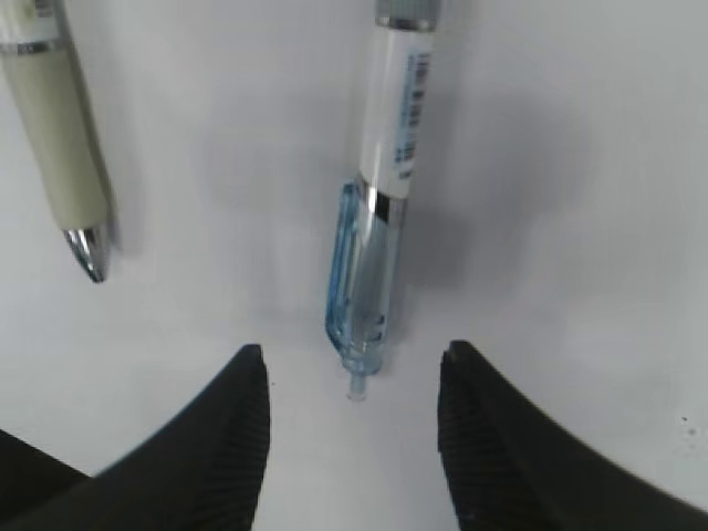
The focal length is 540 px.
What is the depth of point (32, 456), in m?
0.177
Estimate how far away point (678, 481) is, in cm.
16.7
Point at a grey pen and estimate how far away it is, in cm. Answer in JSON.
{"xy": [33, 41], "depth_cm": 10.6}
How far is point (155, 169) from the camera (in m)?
0.127
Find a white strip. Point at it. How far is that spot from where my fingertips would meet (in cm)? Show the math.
Where the fingertips would meet: pixel (351, 359), depth: about 12.1 cm
White strip: pixel (402, 52), depth: about 10.4 cm
Forward = object depth - fingertip depth = 10.4 - 12.1 = -1.7 cm
Right of the fingertips: about 1.0 cm
Down from the fingertips: about -6.2 cm
Total distance = sqrt(forward^2 + right^2 + down^2) = sqrt((-1.7)^2 + 1.0^2 + (-6.2)^2) = 6.5 cm
